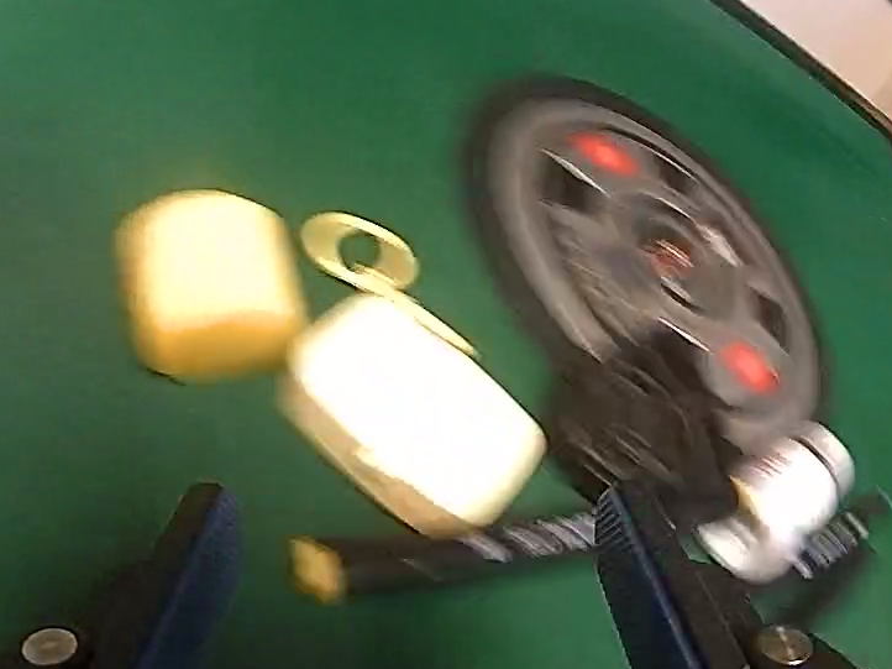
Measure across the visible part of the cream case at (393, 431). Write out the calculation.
Physical size ≈ 4.7 cm
Opposite edges: (350, 481), (464, 351)
Size in pixels = sqrt((464 - 350)^2 + (481 - 351)^2) = 173 px
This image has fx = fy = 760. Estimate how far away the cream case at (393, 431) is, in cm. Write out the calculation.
Distance = focal length * physical size / size in pixels = 760 * 4.7 / 173 = 20.6 cm
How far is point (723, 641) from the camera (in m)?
0.072
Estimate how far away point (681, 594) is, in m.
0.081
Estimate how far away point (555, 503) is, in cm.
22.0
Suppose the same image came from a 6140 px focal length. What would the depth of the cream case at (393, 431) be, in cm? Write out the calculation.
Distance = focal length * physical size / size in pixels = 6140 * 4.7 / 173 = 166.8 cm
